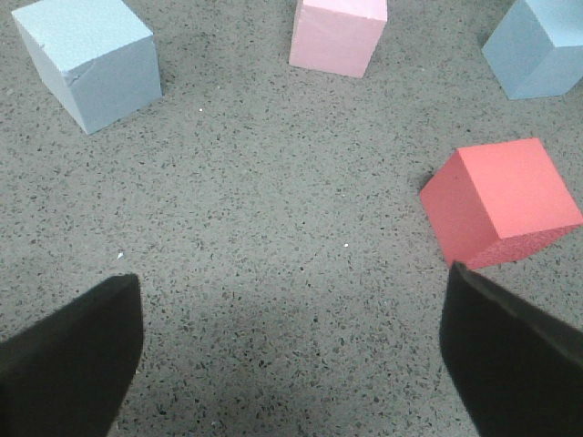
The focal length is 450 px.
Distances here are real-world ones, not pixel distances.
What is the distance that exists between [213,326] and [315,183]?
12.0 cm

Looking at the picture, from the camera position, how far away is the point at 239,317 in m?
0.265

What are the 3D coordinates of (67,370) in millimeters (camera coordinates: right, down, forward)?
(-37, 28, 74)

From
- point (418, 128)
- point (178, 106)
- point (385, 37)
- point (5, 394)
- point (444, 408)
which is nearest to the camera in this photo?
point (5, 394)

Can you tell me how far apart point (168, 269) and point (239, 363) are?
7.0 cm

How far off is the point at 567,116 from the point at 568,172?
0.198ft

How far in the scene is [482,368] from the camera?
3.42 inches

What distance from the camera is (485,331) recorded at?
0.086m

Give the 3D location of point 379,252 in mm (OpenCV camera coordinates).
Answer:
(59, 37, 300)

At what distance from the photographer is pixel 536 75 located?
1.195 ft

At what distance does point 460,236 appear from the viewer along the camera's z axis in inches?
11.24

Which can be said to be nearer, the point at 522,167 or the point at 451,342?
the point at 451,342

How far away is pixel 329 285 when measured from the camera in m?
0.284

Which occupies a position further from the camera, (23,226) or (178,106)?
(178,106)

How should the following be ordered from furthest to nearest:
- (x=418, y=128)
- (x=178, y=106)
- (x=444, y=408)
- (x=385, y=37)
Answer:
(x=385, y=37)
(x=418, y=128)
(x=178, y=106)
(x=444, y=408)

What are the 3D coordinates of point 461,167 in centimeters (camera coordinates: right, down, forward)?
(10.4, -1.9, 27.5)

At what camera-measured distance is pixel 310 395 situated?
9.90 inches

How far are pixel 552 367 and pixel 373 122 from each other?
0.974 ft

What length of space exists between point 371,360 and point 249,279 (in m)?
0.087

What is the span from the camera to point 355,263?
0.294 meters

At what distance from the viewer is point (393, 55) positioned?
0.392 metres

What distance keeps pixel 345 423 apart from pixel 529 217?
0.157 metres
